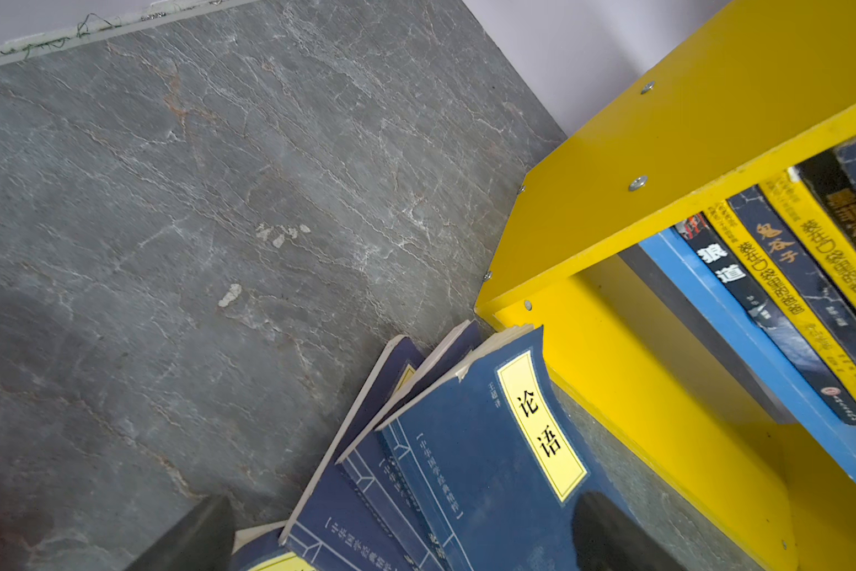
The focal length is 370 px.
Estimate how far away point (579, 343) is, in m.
0.358
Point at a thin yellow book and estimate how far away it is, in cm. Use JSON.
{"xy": [722, 217], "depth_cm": 20.1}
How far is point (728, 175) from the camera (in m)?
0.171
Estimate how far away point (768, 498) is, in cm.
44.3
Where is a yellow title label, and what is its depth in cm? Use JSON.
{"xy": [556, 456], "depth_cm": 25.4}
